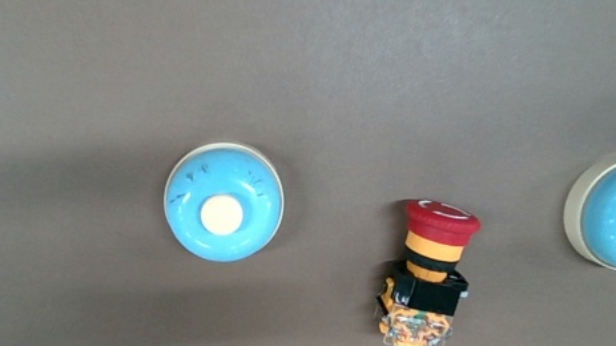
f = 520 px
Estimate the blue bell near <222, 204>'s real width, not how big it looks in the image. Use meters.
0.059 meters
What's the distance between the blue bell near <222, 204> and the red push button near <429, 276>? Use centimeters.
11.4 centimeters
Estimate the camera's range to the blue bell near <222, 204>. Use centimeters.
24.4 centimeters
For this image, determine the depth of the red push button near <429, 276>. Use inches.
10.5 inches
